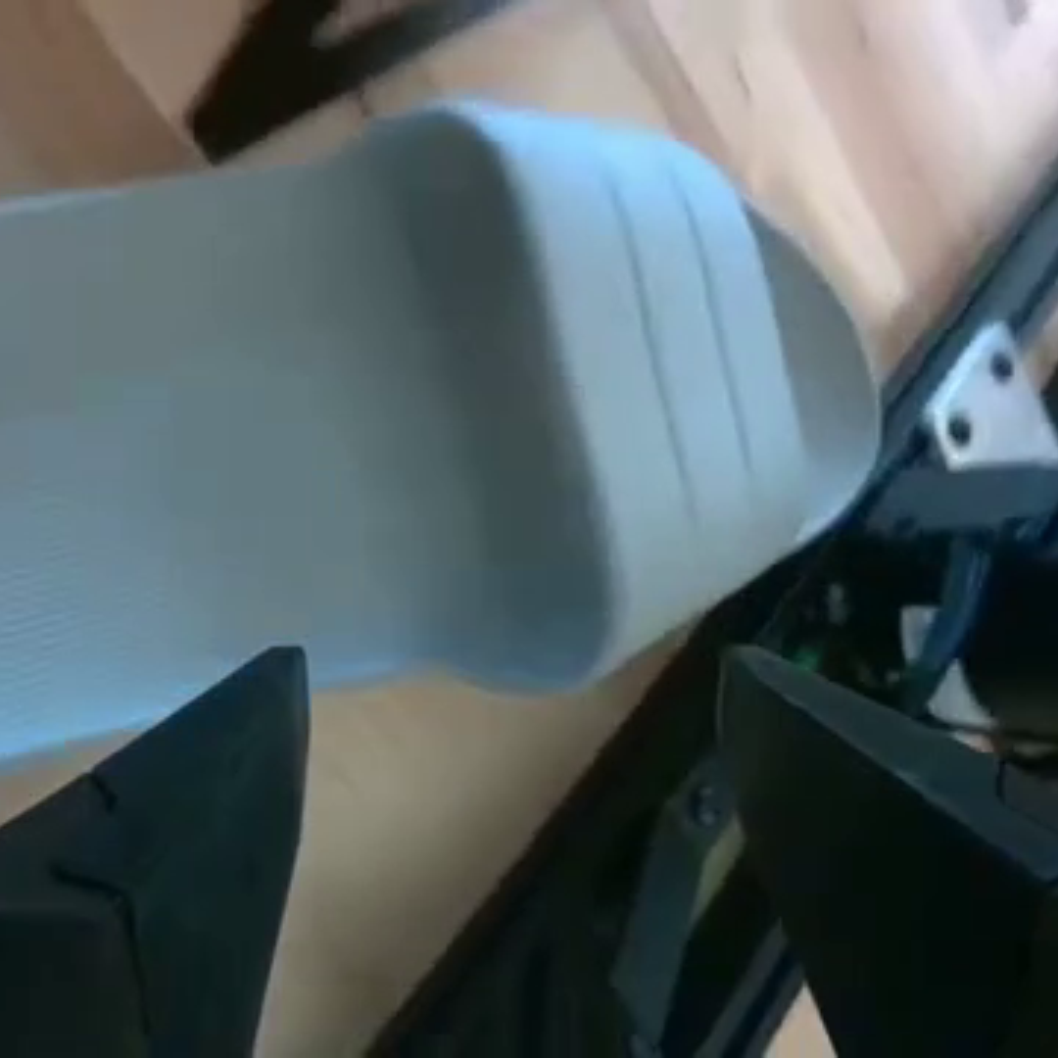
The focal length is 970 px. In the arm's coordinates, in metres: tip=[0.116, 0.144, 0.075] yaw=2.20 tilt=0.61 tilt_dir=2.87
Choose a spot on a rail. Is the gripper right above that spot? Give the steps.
Rail: at (1030, 245)
Where the gripper would land: (328, 638)
Gap right in the picture ≈ 0.253 m
Gap up in the picture ≈ 0.113 m
Picture right, in the arm's axes = (cos(yaw), sin(yaw)) = (cos(2.20), sin(2.20)) = (-0.589, 0.808)
Picture up, in the arm's axes = (-sin(yaw), cos(yaw)) = (-0.808, -0.589)
Move = gap right × picture right + gap up × picture up = 0.253 × (-0.589, 0.808) + 0.113 × (-0.808, -0.589) = (-0.240, 0.138) m
New position = tip + move = (0.116, 0.144) + (-0.240, 0.138) = (-0.124, 0.282) m
Length of the move = √((-0.240)² + 0.138²) = 0.277 m
Lined up (within 0.02 m)? 0.277 ≥ 0.02, so no
